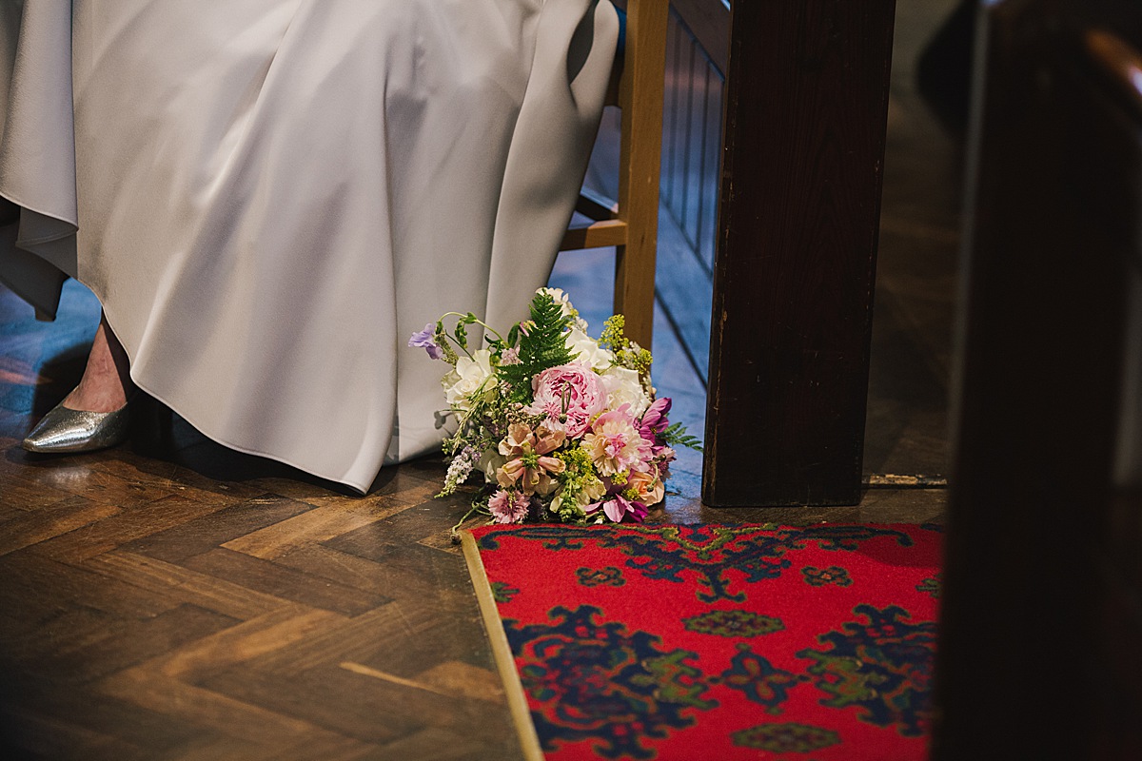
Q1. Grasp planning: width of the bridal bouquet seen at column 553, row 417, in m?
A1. Around 0.317 m.

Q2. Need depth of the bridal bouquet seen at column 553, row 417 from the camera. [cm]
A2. Around 226.1 cm.

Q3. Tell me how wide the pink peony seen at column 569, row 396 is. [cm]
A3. Around 9.4 cm.

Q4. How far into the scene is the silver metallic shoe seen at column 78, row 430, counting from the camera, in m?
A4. Around 2.437 m.

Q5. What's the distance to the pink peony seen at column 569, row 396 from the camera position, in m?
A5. Around 2.278 m.

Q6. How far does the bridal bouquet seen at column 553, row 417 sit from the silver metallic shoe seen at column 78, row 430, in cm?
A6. Around 63.9 cm.

